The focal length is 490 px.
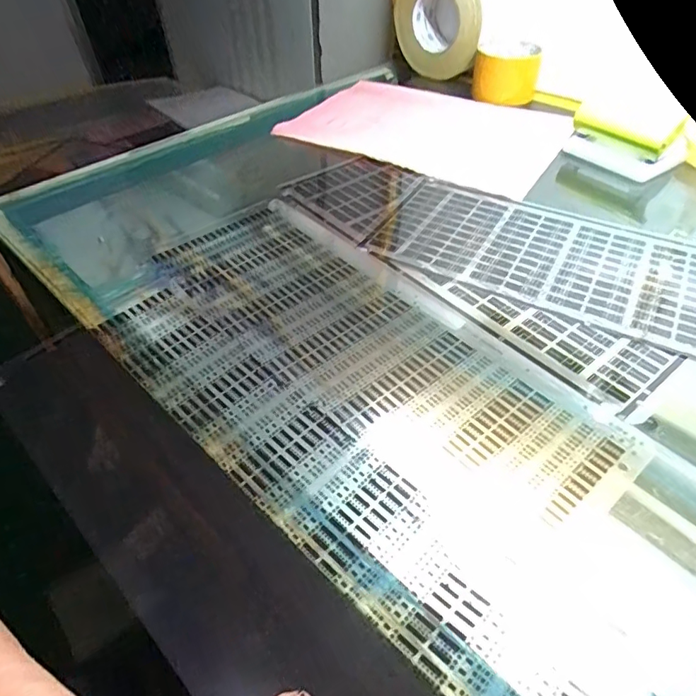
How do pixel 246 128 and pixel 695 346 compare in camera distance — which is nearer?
pixel 695 346

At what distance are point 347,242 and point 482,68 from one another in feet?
1.199

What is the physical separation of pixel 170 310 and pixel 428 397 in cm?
19.6

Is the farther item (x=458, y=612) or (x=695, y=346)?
(x=695, y=346)

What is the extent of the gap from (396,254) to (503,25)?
665 mm

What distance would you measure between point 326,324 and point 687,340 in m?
0.245

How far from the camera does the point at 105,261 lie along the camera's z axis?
61.3 cm

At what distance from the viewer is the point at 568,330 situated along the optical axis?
34.2cm

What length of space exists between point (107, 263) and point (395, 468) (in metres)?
0.511

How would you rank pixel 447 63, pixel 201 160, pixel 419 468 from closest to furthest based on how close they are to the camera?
pixel 419 468 → pixel 201 160 → pixel 447 63

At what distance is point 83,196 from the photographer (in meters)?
0.517

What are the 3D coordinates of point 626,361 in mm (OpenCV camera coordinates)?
(182, 9, 322)

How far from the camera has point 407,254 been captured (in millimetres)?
406

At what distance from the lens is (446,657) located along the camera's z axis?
200mm

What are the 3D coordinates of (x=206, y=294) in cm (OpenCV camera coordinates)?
(-10.7, -4.0, 37.1)

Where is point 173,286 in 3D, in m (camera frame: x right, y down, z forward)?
(-0.134, -0.048, 0.379)

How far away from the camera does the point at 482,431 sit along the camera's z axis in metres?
0.284

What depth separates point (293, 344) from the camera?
33.5cm

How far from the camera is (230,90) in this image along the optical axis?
3.827ft

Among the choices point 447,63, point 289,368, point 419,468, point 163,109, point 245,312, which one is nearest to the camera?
point 419,468

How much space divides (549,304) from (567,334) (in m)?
0.031

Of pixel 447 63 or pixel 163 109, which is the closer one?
pixel 447 63

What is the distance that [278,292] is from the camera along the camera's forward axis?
0.373m
